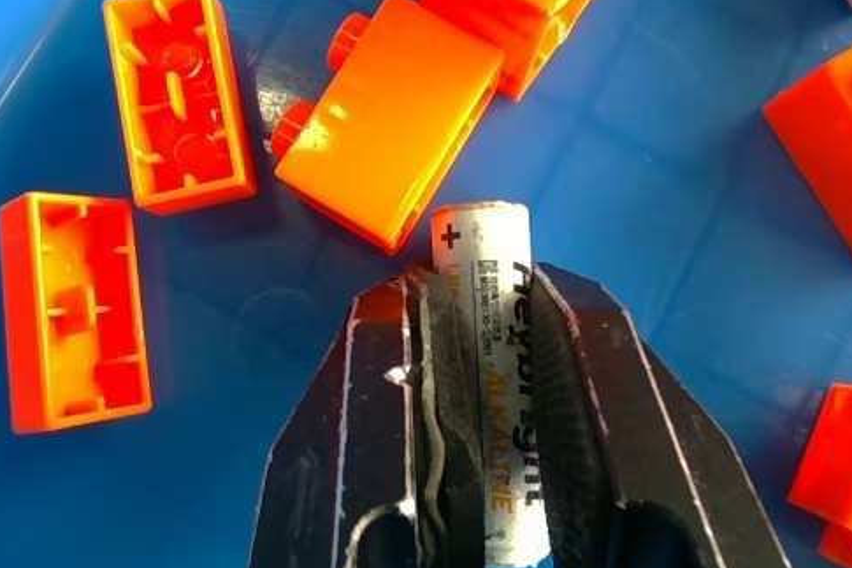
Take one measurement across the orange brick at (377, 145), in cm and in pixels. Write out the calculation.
Physical size ≈ 3.3 cm
Edge pixels: (332, 215), (455, 28)
Size in the image = √((455 - 332)² + (215 - 28)²) = 224 px
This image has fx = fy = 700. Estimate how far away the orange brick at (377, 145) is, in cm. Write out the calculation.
Distance = focal length · physical size / size in the image = 700 · 3.3 / 224 = 10.3 cm
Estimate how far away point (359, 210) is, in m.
0.10
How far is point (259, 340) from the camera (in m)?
0.12
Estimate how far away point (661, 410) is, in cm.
6.7
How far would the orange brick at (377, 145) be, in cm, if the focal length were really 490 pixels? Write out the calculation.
Distance = focal length · physical size / size in the image = 490 · 3.3 / 224 = 7.2 cm
